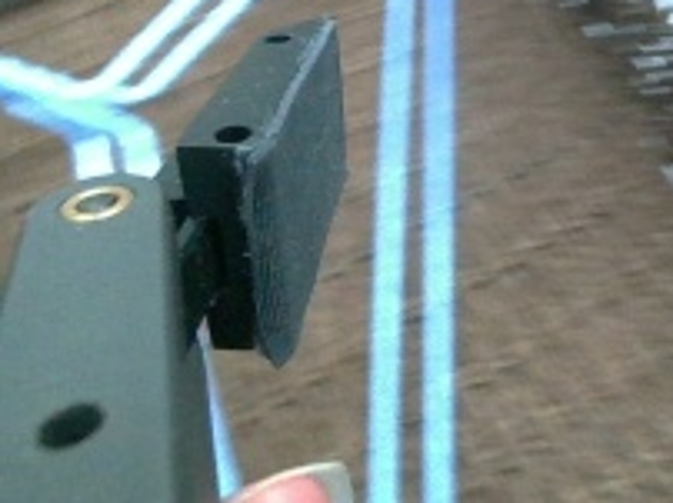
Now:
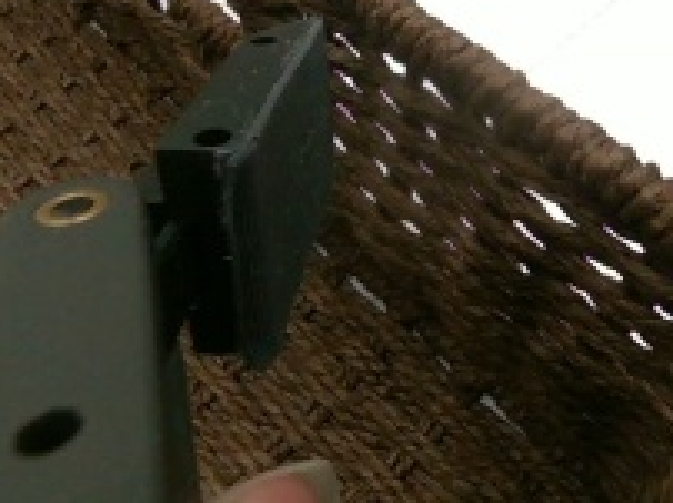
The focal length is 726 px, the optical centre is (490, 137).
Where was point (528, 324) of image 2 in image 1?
out of view
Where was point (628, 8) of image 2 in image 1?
out of view
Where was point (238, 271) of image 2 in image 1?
on the gripper
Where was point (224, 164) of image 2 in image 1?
on the gripper
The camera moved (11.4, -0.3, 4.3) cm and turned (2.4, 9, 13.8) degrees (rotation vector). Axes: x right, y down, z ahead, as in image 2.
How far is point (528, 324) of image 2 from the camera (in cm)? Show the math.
In image 1: out of view, so can't triangulate
Depth by eye: about 15.4 cm
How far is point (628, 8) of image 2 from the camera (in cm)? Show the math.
In image 1: out of view, so can't triangulate
Depth by eye: about 29.9 cm
